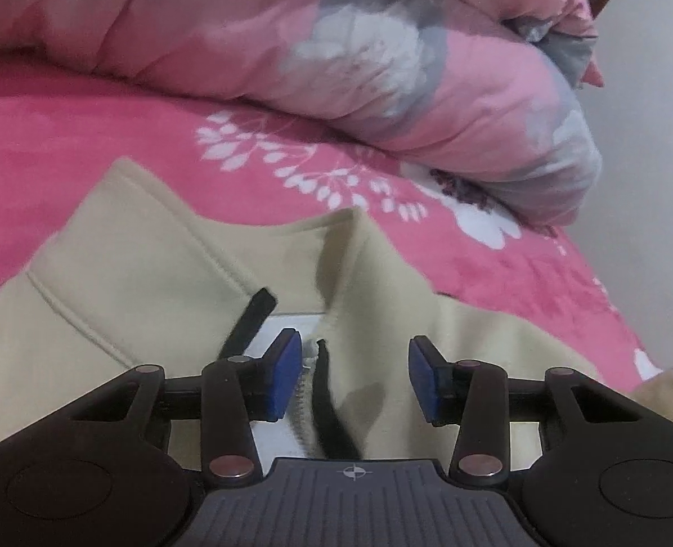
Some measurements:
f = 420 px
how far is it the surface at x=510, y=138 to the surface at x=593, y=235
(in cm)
roughly 119.1 centimetres

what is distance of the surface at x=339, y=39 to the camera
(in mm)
I'd estimate 261 millimetres.

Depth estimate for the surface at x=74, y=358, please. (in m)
Maybe 0.105 metres.

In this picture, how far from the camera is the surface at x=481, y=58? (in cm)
Estimated at 33.9 centimetres.

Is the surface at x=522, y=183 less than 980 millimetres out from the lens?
yes

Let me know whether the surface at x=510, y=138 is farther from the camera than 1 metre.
no

